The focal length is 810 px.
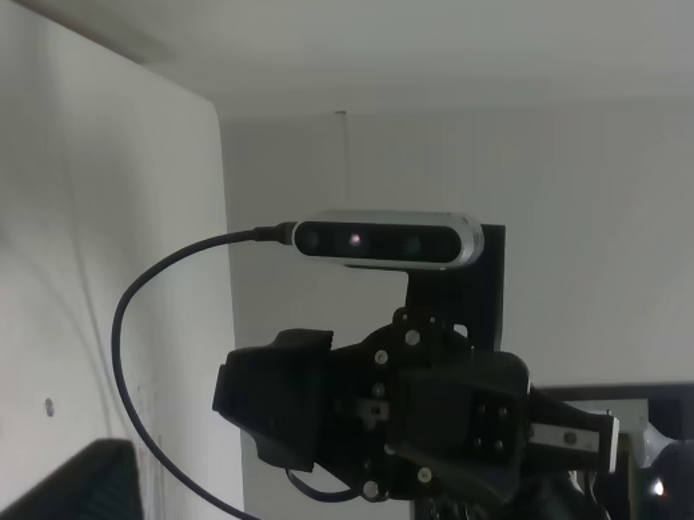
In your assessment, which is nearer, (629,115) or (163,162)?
(163,162)

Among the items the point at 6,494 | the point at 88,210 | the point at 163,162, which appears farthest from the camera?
the point at 163,162

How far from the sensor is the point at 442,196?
95.3cm

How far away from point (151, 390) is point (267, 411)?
318 millimetres

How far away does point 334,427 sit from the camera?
0.31 metres

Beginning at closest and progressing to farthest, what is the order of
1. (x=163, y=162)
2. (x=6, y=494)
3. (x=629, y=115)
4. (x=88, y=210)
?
(x=6, y=494), (x=88, y=210), (x=163, y=162), (x=629, y=115)

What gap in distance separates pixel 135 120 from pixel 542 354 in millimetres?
573

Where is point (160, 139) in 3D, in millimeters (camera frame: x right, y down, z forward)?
(-147, -96, 654)

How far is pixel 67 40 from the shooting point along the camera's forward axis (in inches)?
19.26

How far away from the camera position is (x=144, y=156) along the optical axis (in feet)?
2.02

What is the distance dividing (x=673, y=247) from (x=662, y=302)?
0.07m

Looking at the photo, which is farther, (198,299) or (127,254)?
(198,299)

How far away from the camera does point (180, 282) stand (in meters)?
0.69

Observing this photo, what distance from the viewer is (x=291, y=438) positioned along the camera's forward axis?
0.989 ft

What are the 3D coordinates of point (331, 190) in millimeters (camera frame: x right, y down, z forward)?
(-18, -83, 958)

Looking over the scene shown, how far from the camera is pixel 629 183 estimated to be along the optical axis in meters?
0.94

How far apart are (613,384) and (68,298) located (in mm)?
692

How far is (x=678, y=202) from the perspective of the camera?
93.7cm

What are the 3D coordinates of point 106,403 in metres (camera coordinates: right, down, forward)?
(-0.150, 0.090, 0.515)

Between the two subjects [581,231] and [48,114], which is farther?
[581,231]

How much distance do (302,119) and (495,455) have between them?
0.74 m

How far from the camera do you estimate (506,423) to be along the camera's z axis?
0.829 feet

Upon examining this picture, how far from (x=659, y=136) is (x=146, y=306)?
63.5cm
